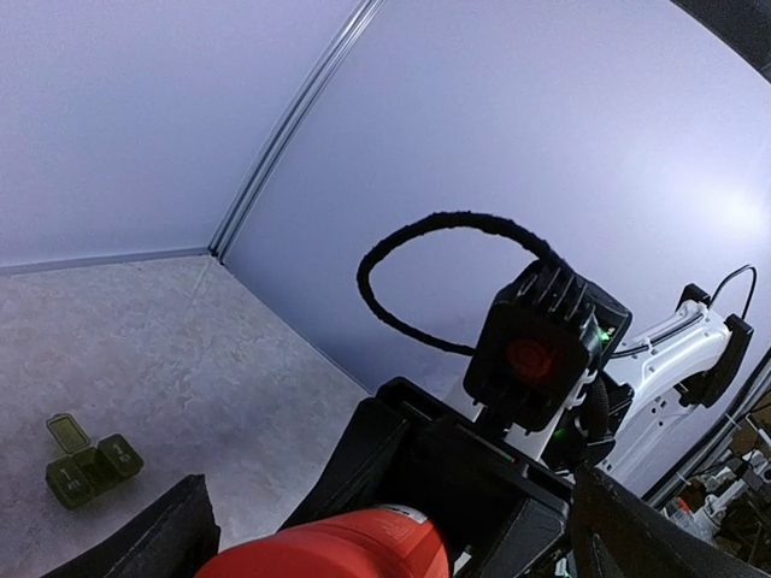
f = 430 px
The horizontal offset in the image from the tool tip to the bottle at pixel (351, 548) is 0.3 inches to the left.
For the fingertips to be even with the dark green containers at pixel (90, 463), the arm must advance 5.0 inches.
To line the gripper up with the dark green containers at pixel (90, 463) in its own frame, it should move 10.0 inches to the left and 6.7 inches down.
